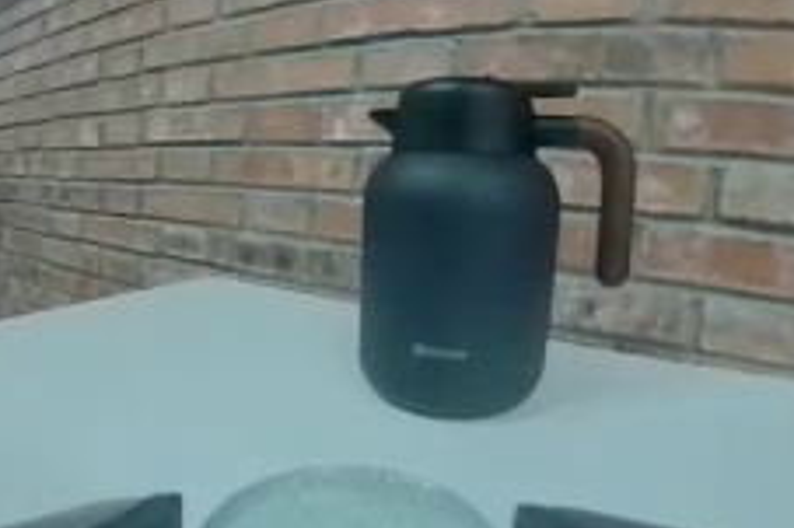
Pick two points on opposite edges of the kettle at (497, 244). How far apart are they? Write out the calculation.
True span ~ 20.8 cm
Endpoints: (490, 412), (505, 81)
Apparent span = sqrt((505 - 490)**2 + (412 - 81)**2) = 331 px
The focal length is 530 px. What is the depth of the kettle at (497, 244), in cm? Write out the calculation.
Distance from the camera = focal length * true span / apparent span = 530 * 20.8 / 331 = 33.3 cm
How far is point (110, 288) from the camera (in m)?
0.90
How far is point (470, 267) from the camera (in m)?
0.31
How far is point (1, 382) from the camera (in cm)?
36.0
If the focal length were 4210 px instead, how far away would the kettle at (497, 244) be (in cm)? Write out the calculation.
Distance from the camera = focal length * true span / apparent span = 4210 * 20.8 / 331 = 264.6 cm
